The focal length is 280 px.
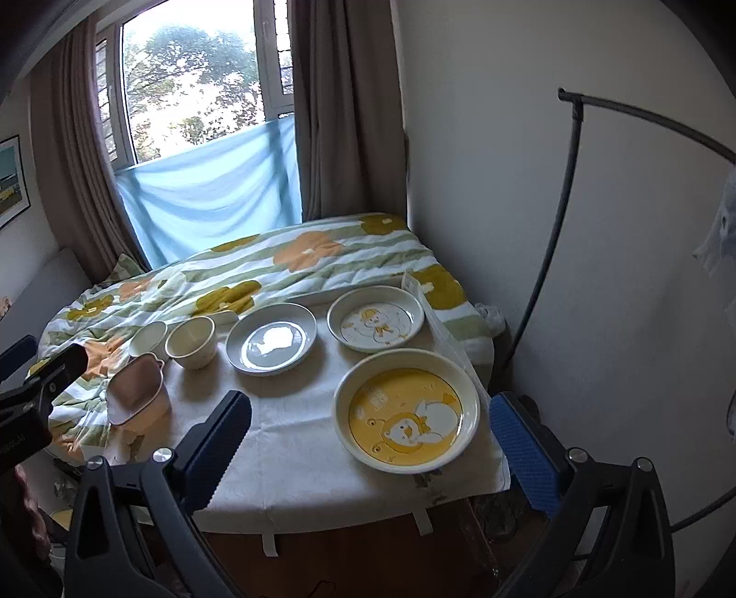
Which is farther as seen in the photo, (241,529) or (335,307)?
(335,307)

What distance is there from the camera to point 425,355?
16.04 inches

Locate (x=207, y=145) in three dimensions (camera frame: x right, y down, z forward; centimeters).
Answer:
(-85.5, -89.3, 112.1)

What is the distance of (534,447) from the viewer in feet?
0.231

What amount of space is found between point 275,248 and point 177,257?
81.0 cm

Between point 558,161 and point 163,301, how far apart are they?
1373mm

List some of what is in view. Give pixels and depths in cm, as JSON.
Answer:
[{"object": "plain grey plate", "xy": [273, 339], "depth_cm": 49.6}, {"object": "white-clothed table", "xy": [295, 442], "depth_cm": 34.3}, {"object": "flowered quilt", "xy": [258, 272], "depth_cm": 102.3}, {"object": "pink square dish", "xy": [136, 391], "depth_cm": 39.2}, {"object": "big yellow cartoon plate", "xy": [406, 416], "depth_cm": 36.1}, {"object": "curved black pole", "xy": [552, 239], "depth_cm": 40.8}]

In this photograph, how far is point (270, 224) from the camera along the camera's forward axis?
4.907 feet

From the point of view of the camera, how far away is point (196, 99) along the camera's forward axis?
3.149 ft

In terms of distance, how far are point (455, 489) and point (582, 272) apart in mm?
522

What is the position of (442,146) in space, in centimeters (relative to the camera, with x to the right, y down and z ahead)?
(27.9, -63.1, 90.9)

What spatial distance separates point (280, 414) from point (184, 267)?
3.384 ft

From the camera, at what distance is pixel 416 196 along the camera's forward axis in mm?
1283

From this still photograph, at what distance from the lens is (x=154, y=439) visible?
0.332 metres

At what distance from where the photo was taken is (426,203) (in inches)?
47.21

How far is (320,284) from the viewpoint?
931 millimetres

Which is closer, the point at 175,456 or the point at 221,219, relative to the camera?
the point at 175,456

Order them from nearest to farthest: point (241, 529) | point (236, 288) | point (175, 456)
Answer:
1. point (175, 456)
2. point (241, 529)
3. point (236, 288)
